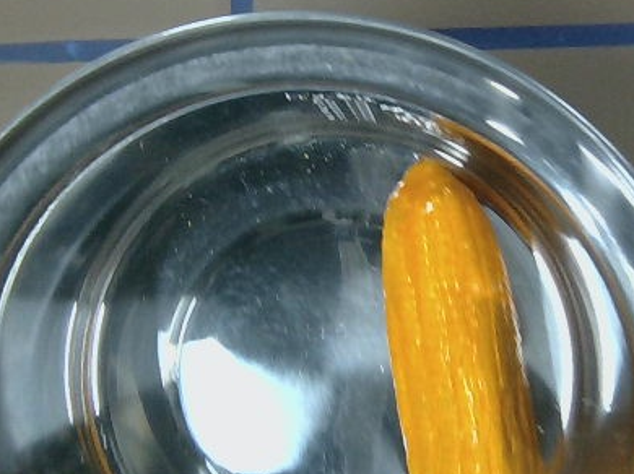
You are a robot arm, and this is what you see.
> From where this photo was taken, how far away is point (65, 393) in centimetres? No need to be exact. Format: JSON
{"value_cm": 28}
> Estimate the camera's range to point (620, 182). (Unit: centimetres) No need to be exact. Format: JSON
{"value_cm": 20}
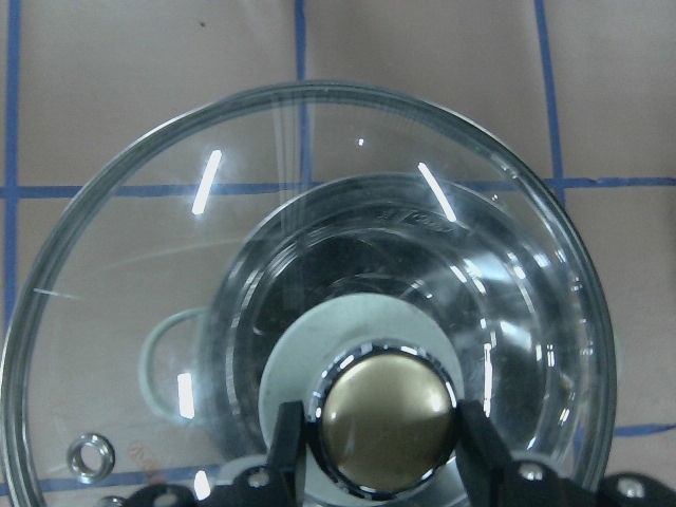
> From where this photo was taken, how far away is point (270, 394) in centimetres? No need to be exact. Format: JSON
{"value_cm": 17}
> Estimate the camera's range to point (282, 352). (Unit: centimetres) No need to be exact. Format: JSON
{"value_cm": 17}
